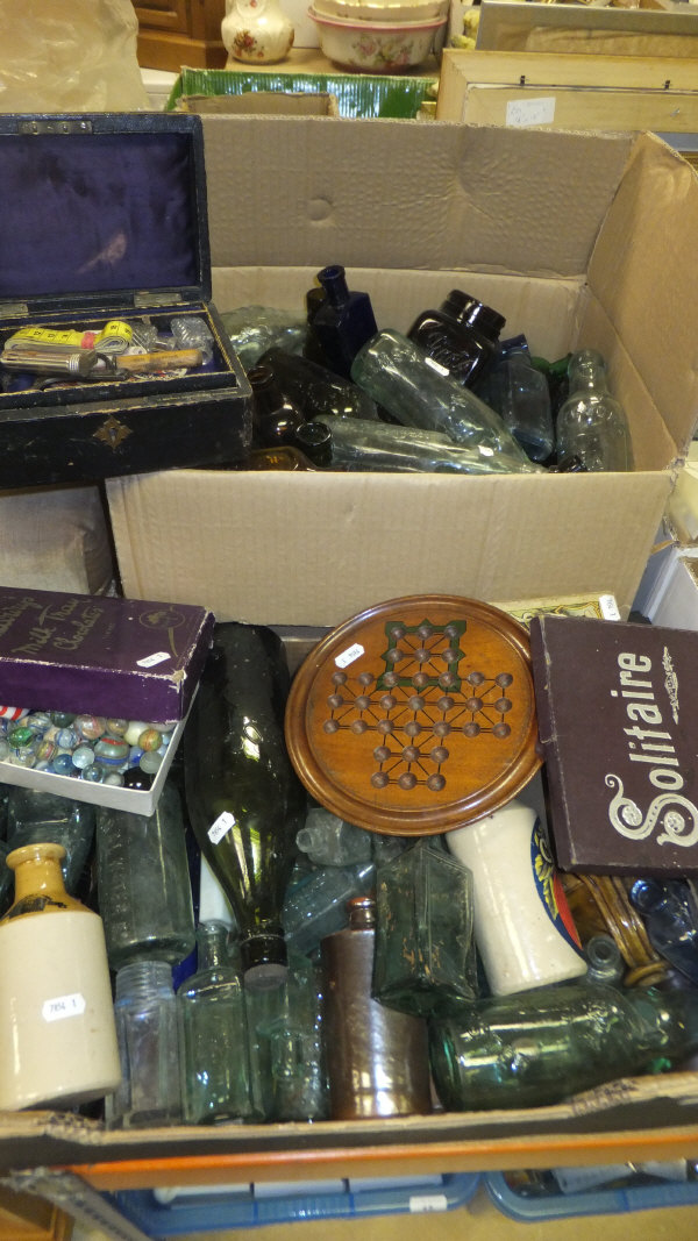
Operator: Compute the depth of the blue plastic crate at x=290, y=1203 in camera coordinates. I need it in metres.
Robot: Roughly 0.812 m.
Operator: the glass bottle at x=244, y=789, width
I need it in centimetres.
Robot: It measures about 9.0 cm.
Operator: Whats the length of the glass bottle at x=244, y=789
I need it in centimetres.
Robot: 29.2 cm end to end.
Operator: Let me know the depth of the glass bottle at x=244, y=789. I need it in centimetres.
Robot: The depth is 79.6 cm.
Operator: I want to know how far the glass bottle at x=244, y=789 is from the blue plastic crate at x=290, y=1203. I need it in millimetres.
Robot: Estimated: 343 mm.
